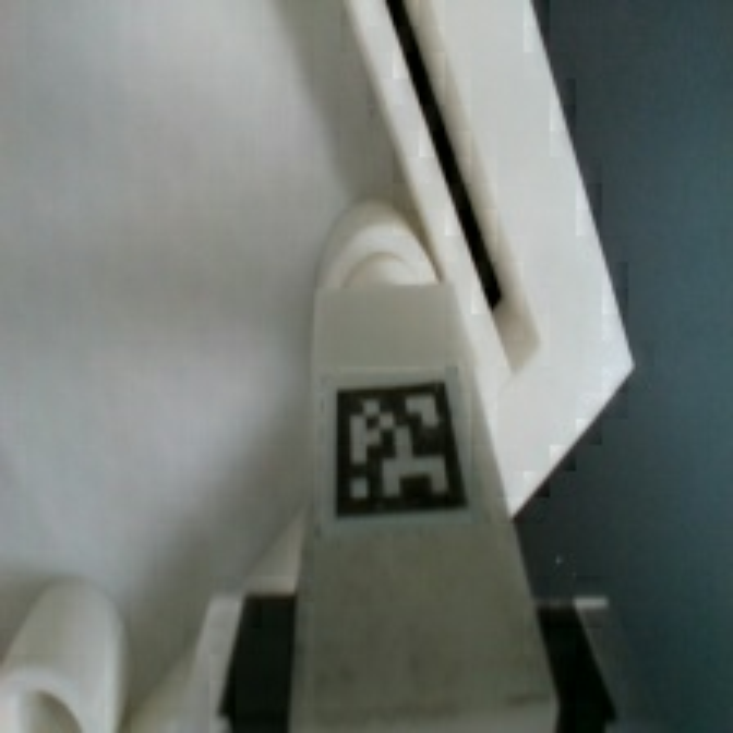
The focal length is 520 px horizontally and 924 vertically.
Q: What's the camera depth reading for pixel (283, 227), in centimeters? Reply in plain English.
A: It's about 15.2 cm away.
Q: What is the distance between the camera and pixel (557, 201), in centimeters? Reply in plain English.
A: Roughly 13.2 cm.
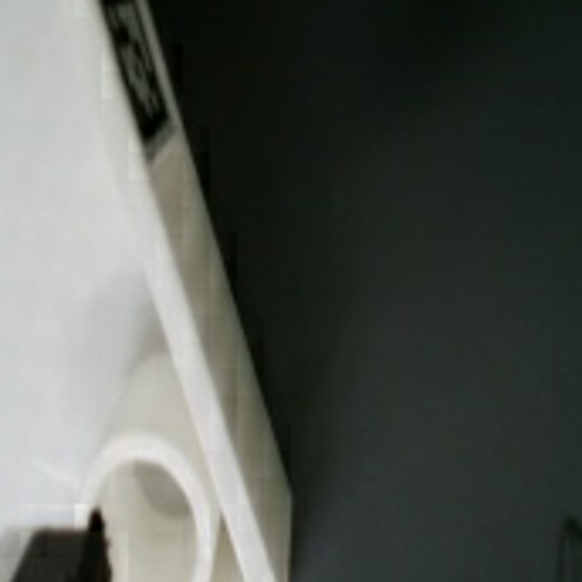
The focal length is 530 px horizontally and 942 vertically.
Q: What's the camera depth reading for pixel (45, 350), in centimeters? Reply in plain English.
A: It's about 14.9 cm away.
Q: What is the distance between the camera and pixel (482, 279), in centimeters? Reply in plain English.
A: Roughly 14.3 cm.
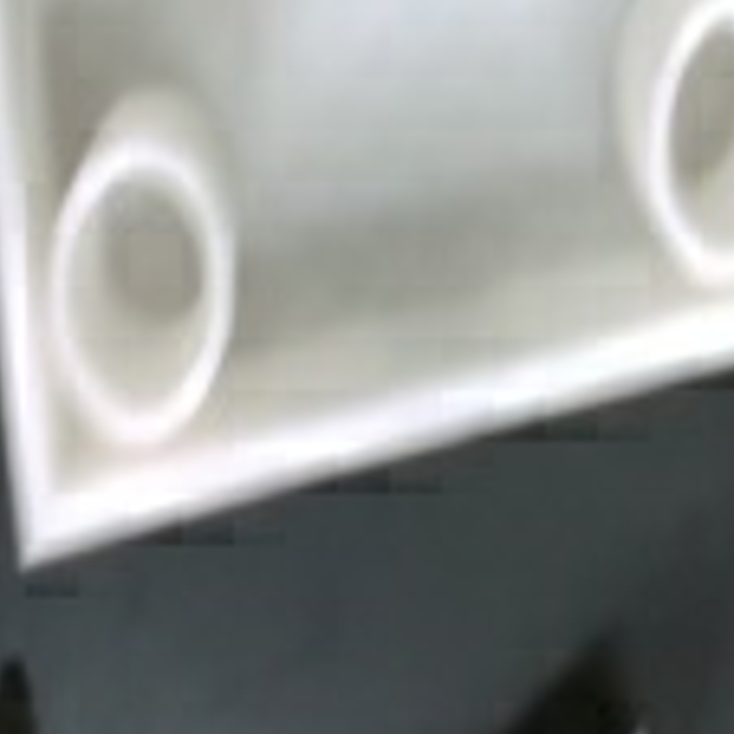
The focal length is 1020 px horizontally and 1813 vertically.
Q: What's the camera depth reading for pixel (217, 444), in centimeters? Reply in plain English.
A: It's about 19.8 cm away.
Q: What is the distance between the camera and pixel (165, 9), in centimeters? Reply in plain English.
A: Roughly 20.7 cm.
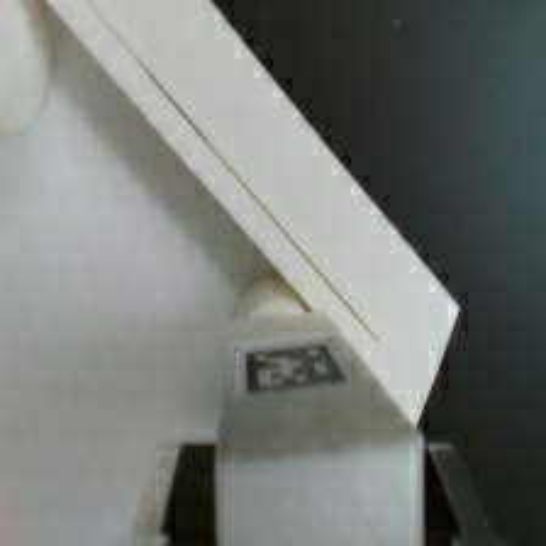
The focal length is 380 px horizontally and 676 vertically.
Q: What's the camera depth reading for pixel (379, 125), in centimeters? Reply in plain English.
A: It's about 15.2 cm away.
Q: What is the distance between the camera and pixel (342, 30), in centimeters? Reply in plain English.
A: Roughly 14.8 cm.
